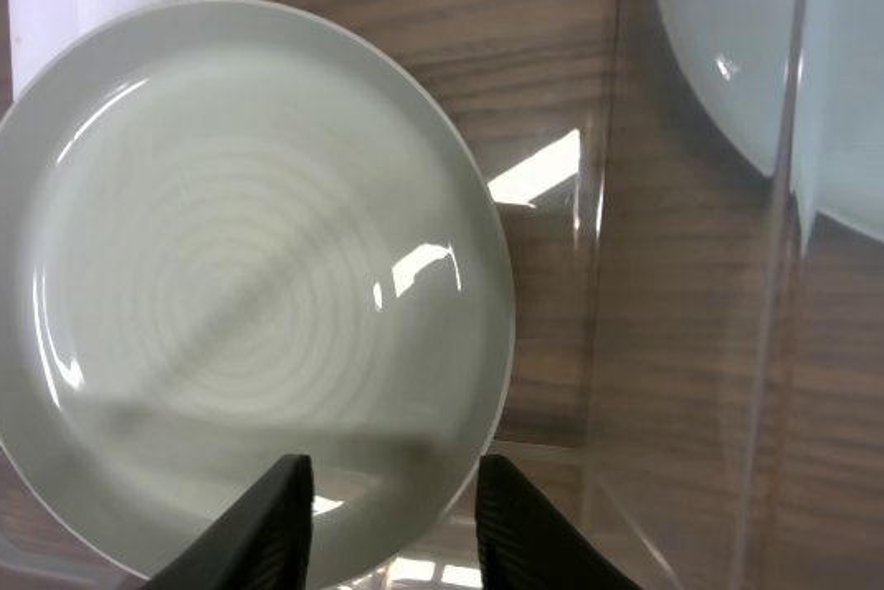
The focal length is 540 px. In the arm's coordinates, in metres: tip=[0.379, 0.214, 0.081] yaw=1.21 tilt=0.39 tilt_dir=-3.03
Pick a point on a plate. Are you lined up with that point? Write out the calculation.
Plate: at (237, 301)
Going straight down, the gripper lands at: (433, 375)
Error right in the image ~ -0.070 m
Error up in the image ~ 0.023 m
Image right, in the arm's axes = (cos(yaw), sin(yaw)) = (cos(1.21), sin(1.21)) = (0.353, 0.936)
Image up, in the arm's axes = (-sin(yaw), cos(yaw)) = (-0.936, 0.353)
Move = error right * image right + error up * image up = -0.070 * (0.353, 0.936) + 0.023 * (-0.936, 0.353) = (-0.046, -0.057) m
New position = tip + move = (0.379, 0.214) + (-0.046, -0.057) = (0.333, 0.157) m
Distance to move = sqrt((-0.046)**2 + (-0.057)**2) = 0.073 m
Lined up (within 0.02 m)? 0.073 >= 0.02, so no
